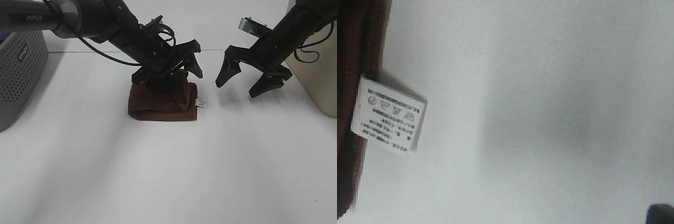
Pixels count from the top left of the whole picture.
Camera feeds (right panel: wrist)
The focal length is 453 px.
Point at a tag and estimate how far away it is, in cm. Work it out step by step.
Pixel: (390, 113)
Opposite edges: (356, 104), (418, 130)
Size in pixels = √((418 − 356)² + (130 − 104)²) = 67 px
Physical size ≈ 3.0 cm
Distance = focal length × physical size / size in pixels = 453 × 3.0 / 67 = 20.3 cm
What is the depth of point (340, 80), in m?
0.18
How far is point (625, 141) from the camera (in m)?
0.15
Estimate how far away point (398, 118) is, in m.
0.19
